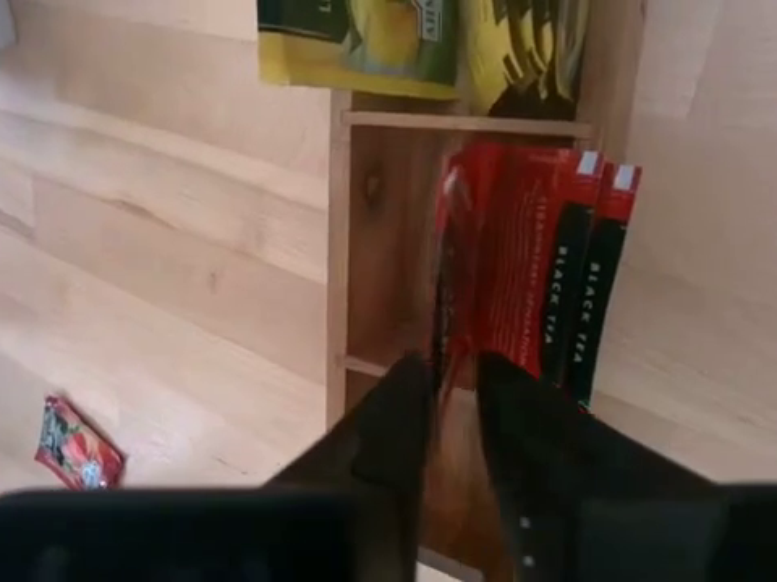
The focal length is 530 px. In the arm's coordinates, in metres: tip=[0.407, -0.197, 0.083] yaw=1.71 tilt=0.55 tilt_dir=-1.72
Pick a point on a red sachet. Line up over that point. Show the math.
Red sachet: at (83, 459)
Spot straight below the gripper: (502, 345)
Error right in the picture ≈ -0.307 m
Error up in the picture ≈ -0.148 m
Picture right, in the arm's axes = (cos(yaw), sin(yaw)) = (cos(1.71), sin(1.71)) = (-0.139, 0.990)
Picture up, in the arm's axes = (-sin(yaw), cos(yaw)) = (-0.990, -0.139)
Move = error right · picture right + error up · picture up = -0.307 · (-0.139, 0.990) + (-0.148) · (-0.990, -0.139) = (0.189, -0.283) m
Target = tip + move = (0.407, -0.197) + (0.189, -0.283) = (0.596, -0.480) m
Length of the move = √(0.189² + (-0.283)²) = 0.340 m
Lined up already (within 0.02 m)? 0.340 ≥ 0.02, so no
